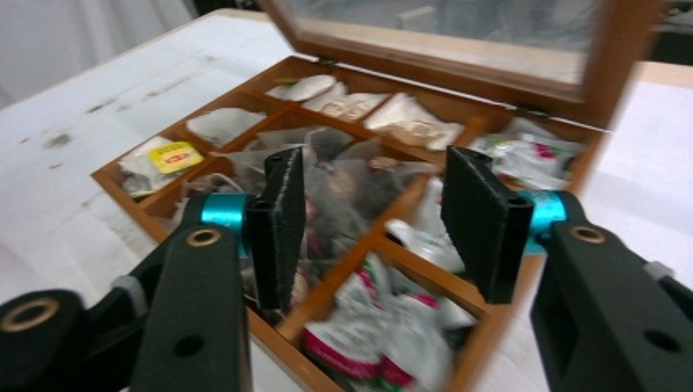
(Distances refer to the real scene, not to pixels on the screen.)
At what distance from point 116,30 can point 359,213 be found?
1.874m

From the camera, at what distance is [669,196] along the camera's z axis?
21.9 centimetres

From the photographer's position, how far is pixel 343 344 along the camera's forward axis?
0.136m

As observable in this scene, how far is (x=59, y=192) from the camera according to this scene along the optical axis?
0.320 m

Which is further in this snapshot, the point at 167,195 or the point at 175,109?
the point at 175,109

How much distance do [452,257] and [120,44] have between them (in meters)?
1.923

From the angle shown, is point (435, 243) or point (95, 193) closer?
point (435, 243)

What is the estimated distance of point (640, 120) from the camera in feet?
0.896

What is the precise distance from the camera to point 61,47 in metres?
1.436

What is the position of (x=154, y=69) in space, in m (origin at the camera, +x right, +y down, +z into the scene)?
(-0.272, -0.179, 0.500)

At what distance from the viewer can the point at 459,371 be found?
120mm

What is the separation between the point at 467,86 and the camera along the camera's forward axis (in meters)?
0.231

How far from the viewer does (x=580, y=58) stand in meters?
0.168

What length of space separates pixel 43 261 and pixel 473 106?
32.5 cm

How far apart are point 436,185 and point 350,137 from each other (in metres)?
0.068

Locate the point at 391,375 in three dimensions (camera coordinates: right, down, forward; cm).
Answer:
(1.6, 6.6, 12.8)

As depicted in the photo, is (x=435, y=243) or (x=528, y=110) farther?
(x=528, y=110)
